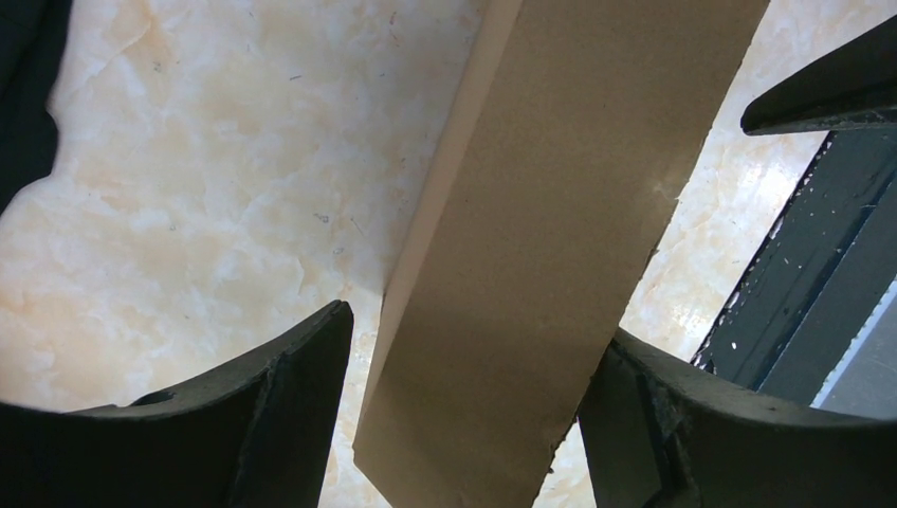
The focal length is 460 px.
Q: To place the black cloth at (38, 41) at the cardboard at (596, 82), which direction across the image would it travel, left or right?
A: right
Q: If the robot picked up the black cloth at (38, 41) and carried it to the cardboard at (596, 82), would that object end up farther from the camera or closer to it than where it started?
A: closer
